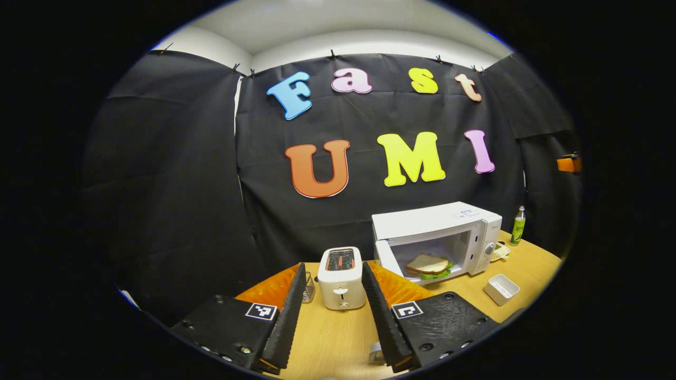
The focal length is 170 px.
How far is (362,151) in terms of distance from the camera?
2.511 feet

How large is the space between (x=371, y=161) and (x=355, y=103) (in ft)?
1.175

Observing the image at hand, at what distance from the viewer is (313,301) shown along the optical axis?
1.442 ft

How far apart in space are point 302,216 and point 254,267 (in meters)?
0.398

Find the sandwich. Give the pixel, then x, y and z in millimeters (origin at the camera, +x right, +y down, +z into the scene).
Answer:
[429,265], at (300, 268, 436)

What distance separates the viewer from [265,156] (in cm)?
75.3

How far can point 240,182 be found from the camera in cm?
72.3

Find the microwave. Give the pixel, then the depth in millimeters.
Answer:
[439, 232], 375 millimeters

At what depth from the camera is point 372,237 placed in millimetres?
768

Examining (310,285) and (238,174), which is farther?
(238,174)

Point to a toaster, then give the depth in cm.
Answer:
(341, 278), 36.7 cm

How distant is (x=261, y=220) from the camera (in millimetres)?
770

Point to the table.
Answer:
(338, 338)

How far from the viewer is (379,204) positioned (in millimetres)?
775

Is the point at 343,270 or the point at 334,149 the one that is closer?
the point at 343,270

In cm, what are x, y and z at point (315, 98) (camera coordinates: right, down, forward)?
(-10.9, -54.9, 74.3)

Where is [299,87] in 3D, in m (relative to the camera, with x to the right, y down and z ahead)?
(-0.195, -0.638, 0.727)

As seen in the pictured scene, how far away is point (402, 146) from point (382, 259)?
2.171 feet

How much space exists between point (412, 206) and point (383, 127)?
0.467 metres

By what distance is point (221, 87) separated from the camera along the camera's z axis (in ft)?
1.859

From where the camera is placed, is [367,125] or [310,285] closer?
[310,285]
